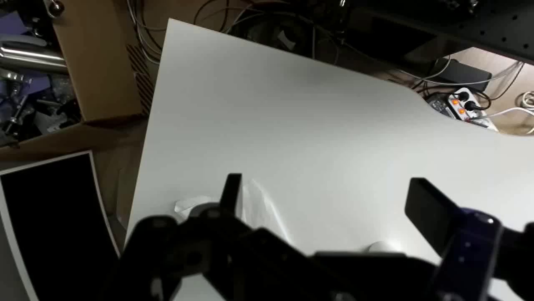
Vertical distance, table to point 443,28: 6.6 centimetres
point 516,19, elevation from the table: 6.2 centimetres
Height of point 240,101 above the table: 0.0 centimetres
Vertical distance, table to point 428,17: 6.6 centimetres
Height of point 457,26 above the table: 6.5 centimetres
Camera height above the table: 58.9 centimetres
